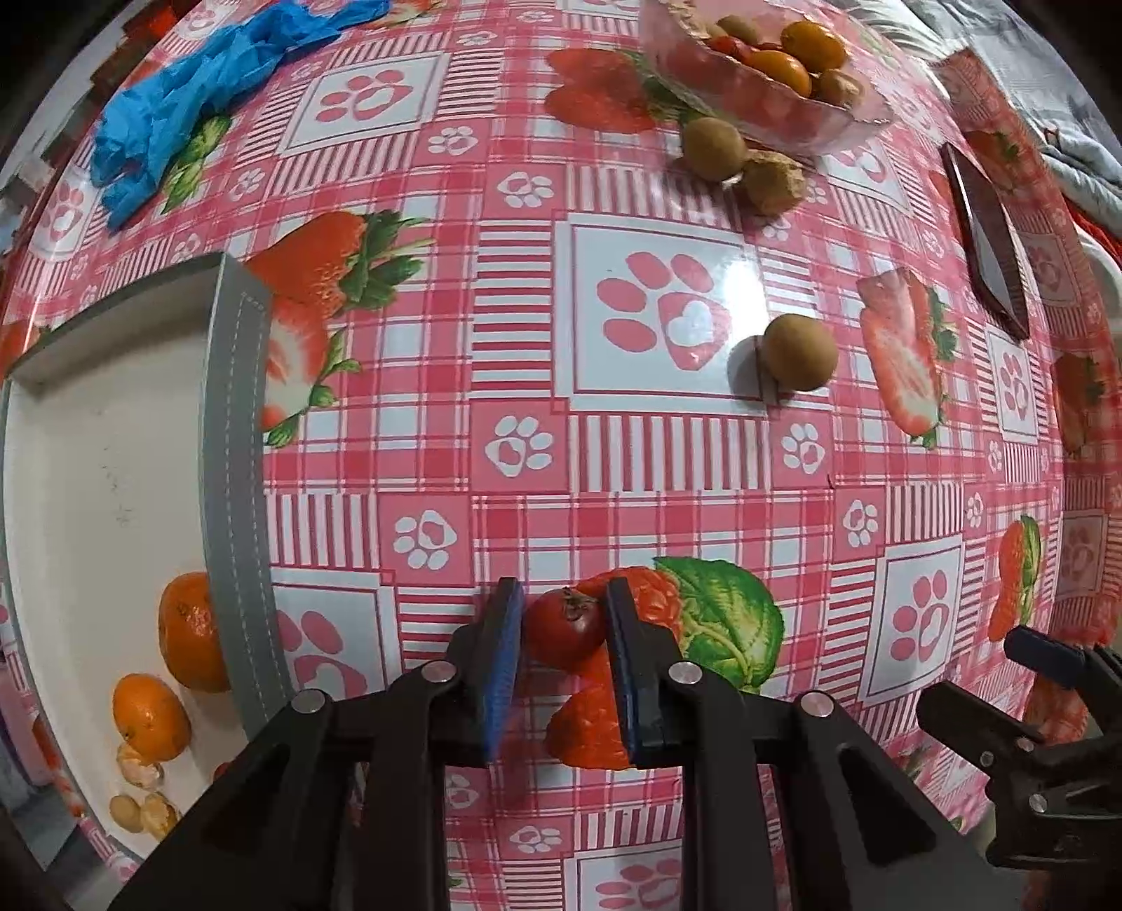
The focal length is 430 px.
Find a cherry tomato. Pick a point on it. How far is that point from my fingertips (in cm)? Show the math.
Where the fingertips would meet: at (564, 591), depth ≈ 13.1 cm
Cherry tomato: at (562, 624), depth ≈ 10.9 cm
Ahead = object depth - fingertip depth = 10.9 - 13.1 = -2.2 cm
Right of the fingertips ≈ -0.1 cm
Down from the fingertips ≈ 0.3 cm
Total distance = √(ahead² + right² + down²) = √((-2.2)² + (-0.1)² + 0.3²) = 2.2 cm
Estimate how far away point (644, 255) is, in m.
0.133
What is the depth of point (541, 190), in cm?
13.0
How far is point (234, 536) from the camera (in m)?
0.099
